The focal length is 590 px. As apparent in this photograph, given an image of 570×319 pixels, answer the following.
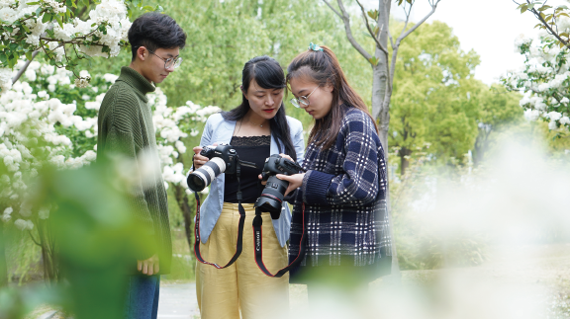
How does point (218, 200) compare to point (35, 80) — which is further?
point (35, 80)

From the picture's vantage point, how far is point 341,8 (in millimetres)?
4088

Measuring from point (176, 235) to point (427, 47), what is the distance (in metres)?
17.2

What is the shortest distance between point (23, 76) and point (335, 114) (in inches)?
219

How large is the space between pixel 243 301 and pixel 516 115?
99.4ft

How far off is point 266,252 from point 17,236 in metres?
2.84

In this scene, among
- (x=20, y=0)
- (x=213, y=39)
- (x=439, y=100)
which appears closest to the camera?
(x=20, y=0)

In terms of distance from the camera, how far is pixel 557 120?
947 cm

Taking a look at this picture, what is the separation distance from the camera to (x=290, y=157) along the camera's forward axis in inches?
121

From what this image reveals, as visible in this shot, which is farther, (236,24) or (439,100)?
(439,100)

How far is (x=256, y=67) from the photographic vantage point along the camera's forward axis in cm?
310

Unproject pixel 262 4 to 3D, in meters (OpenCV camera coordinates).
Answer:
(-0.61, -4.20, 16.07)

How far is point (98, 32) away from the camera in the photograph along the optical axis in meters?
3.83

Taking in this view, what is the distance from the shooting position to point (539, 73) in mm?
9433

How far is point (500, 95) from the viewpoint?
29596mm

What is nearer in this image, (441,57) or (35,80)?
(35,80)

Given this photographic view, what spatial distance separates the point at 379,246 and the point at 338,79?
0.83 m

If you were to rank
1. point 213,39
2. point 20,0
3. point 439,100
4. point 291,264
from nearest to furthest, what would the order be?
point 291,264 < point 20,0 < point 213,39 < point 439,100

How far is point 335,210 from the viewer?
8.82 ft

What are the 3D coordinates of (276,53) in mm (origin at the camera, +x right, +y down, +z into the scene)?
(-219, -2663, 14963)

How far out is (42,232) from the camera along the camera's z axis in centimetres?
27

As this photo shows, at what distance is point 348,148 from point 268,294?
2.91 ft

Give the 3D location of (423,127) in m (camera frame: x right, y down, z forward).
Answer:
(6.18, -1.42, 27.14)
